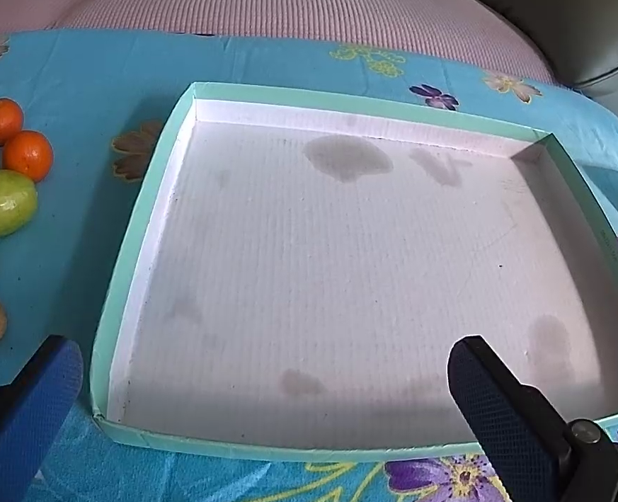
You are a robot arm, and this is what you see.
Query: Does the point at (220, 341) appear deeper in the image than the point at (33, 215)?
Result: Nope
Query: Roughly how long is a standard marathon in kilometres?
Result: About 42 kilometres
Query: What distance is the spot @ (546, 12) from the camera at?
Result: 55.1 centimeters
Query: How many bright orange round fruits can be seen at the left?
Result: Two orange fruits
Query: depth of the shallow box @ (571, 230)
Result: 27.6 centimeters
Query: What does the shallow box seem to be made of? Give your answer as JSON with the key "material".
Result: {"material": "cardboard"}
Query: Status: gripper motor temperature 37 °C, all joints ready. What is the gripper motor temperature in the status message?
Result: 37 °C
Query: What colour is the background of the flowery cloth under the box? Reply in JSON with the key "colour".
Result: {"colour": "blue"}
